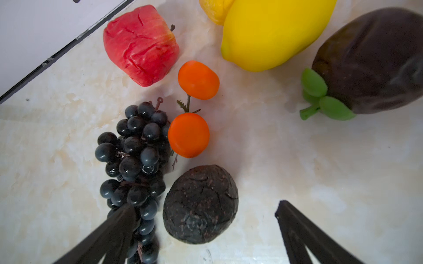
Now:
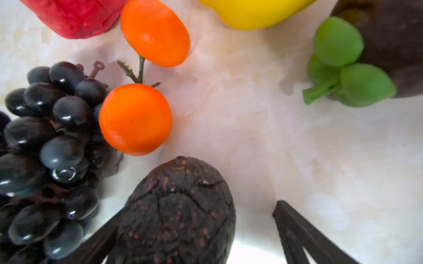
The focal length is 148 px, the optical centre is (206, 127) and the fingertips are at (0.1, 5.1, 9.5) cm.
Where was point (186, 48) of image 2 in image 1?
[217, 87]
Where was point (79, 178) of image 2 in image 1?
[155, 172]
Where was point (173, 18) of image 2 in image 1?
[209, 72]
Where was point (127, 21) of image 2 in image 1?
[181, 76]
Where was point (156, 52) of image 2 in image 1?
[198, 92]
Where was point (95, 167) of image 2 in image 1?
[160, 166]
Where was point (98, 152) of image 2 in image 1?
[162, 156]
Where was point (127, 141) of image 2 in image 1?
[184, 148]
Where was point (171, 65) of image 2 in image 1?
[207, 98]
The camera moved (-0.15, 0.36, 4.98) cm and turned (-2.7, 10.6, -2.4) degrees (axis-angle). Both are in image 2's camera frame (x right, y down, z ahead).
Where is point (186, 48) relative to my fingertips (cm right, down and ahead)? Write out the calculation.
Match in image 1: (217, 87)
Lens distortion: small
With the camera's turn undone = (217, 87) rotated by (2.7, -10.6, 2.4) degrees = (191, 79)
Parallax in y = 79 - 48 = 31 px
Pixels from centre = 79 - 127 = -48 px
Depth = (focal length * move down - pixels from centre * move ahead) / parallax = (148 * 0.36 - (-48) * 4.98) / 31 = (53.28 - (-239.04)) / 31 = 292.32 / 31 = 9.4 cm
Right of the camera ~ -1.2 cm
Down from the camera ~ -4.6 cm
Offset = (right, down, depth) - fingertips = (-1.2, -4.6, 9.4) - (0.1, 5.1, 9.5) = (-1.3, -9.7, -0.1) cm
If I closed now, would that point be between the fingertips? no
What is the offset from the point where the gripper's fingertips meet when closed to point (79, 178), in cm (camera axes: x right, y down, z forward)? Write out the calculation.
Match in image 1: (155, 172)
Lens distortion: small
With the camera's turn undone = (155, 172) rotated by (2.7, -10.6, 2.4) degrees = (121, 165)
Parallax in x = 121 - 79 = 42 px
Pixels from centre = 121 - 206 = -85 px
Depth = (focal length * move right - pixels from centre * move ahead) / parallax = (148 * (-0.15) - (-85) * 4.98) / 42 = (-22.2 - (-423.3)) / 42 = 401.1 / 42 = 9.6 cm
Right of the camera ~ -8.2 cm
Down from the camera ~ 3.1 cm
Offset = (right, down, depth) - fingertips = (-8.2, 3.1, 9.6) - (0.1, 5.1, 9.5) = (-8.3, -2.0, 0.1) cm
If I closed now, would that point be between the fingertips? no
